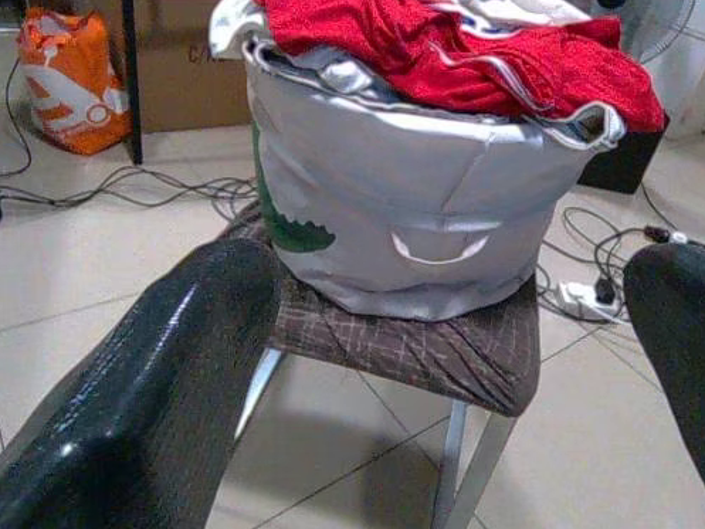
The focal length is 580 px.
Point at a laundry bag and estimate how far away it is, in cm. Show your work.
Position in the image: (80, 101)
Edge pixels: (60, 14), (89, 153)
Apparent size = √((89 − 60)² + (153 − 14)²) = 142 px
True size ≈ 34.5 cm
Distance from the camera = focal length × true size ÷ apparent size = 580 × 34.5 ÷ 142 = 140.9 cm
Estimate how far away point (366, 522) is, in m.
0.86
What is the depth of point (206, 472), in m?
0.08
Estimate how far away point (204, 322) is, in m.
0.07
